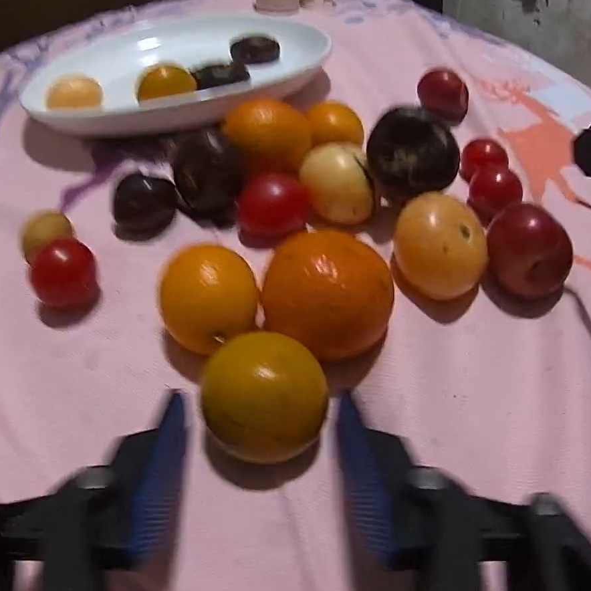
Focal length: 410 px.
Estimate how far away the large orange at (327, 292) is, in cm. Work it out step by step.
True size ≈ 4.3 cm
Opposite edges: (272, 260), (386, 327)
Size in pixels = √((386 - 272)² + (327 - 260)²) = 132 px
Distance from the camera = focal length · true size / size in pixels = 410 · 4.3 / 132 = 13.4 cm
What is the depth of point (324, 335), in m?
0.125
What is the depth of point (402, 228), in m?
0.149
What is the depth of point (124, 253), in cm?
18.3
